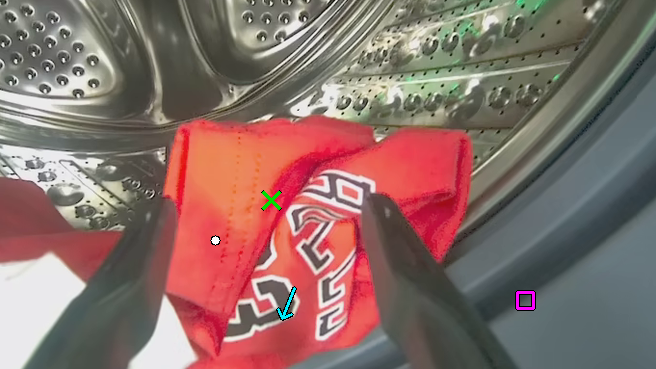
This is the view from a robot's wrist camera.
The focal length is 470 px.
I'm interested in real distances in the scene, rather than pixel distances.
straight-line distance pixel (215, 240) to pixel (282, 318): 2.9 centimeters
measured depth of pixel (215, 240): 11.4 centimeters
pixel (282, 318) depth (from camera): 12.6 centimeters
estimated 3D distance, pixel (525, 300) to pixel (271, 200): 7.1 centimeters
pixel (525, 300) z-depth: 12.9 centimeters
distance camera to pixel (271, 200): 11.7 centimeters
